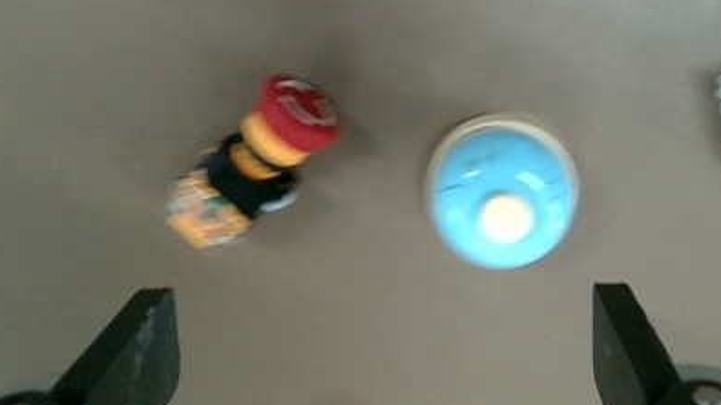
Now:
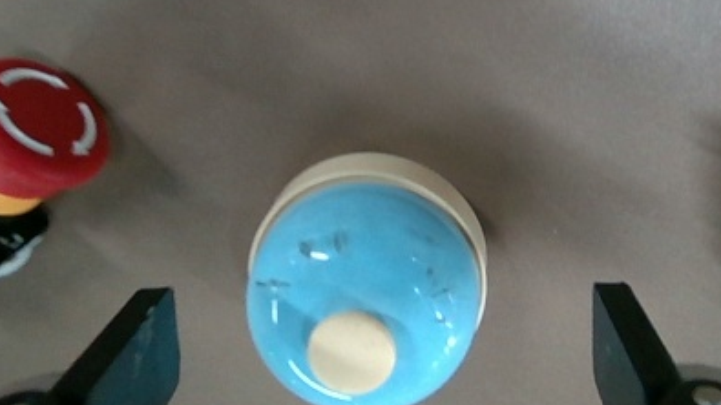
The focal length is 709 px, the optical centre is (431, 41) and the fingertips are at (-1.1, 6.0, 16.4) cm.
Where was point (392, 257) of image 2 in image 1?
[520, 166]
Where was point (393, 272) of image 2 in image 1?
[522, 174]
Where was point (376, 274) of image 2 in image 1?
[513, 175]
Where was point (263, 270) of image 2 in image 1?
[444, 182]
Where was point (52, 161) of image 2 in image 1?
[314, 130]
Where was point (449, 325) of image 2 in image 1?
[560, 203]
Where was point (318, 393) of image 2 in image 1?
[488, 246]
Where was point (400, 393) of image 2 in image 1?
[536, 243]
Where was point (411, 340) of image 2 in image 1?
[539, 210]
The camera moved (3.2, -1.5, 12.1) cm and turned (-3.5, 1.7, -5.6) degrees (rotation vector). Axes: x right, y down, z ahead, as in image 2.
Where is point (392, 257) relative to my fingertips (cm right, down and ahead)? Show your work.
Match in image 1: (520, 166)
Lens distortion: small
Corrected for the turn = (520, 166) rotated by (3.5, -1.7, 5.6) degrees = (488, 128)
Shift in y = 128 - 257 = -129 px
Pixels from centre = 128 - 41 = 87 px
Depth = (focal length × move down - pixels from centre × move ahead) / shift = (709 × (-1.5) - 87 × 12.1) / (-129) = (-1063.5 - 1052.7) / (-129) = -2116.2 / (-129) = 16.4 cm
Right of the camera = (x - centre x) × depth / focal length = (392 - 431) × 16.4 / 709 = -0.9 cm
Down from the camera = (y - centre y) × depth / focal length = (257 - 41) × 16.4 / 709 = 5.0 cm
Offset = (right, down, depth) - fingertips = (-0.9, 5.0, 16.4) - (-1.1, 6.0, 16.4) = (0.2, -1.0, 0.0) cm
Between the fingers? yes
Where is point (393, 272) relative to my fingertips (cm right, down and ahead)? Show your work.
Match in image 1: (522, 174)
Lens distortion: small
Corrected for the turn = (522, 174) rotated by (3.5, -1.7, 5.6) degrees = (489, 136)
Shift in y = 136 - 272 = -136 px
Pixels from centre = 136 - 41 = 95 px
Depth = (focal length × move down - pixels from centre × move ahead) / shift = (709 × (-1.5) - 95 × 12.1) / (-136) = (-1063.5 - 1149.5) / (-136) = -2213 / (-136) = 16.3 cm
Right of the camera = (x - centre x) × depth / focal length = (393 - 431) × 16.3 / 709 = -0.9 cm
Down from the camera = (y - centre y) × depth / focal length = (272 - 41) × 16.3 / 709 = 5.3 cm
Offset = (right, down, depth) - fingertips = (-0.9, 5.3, 16.3) - (-1.1, 6.0, 16.4) = (0.2, -0.7, -0.1) cm
Between the fingers? yes
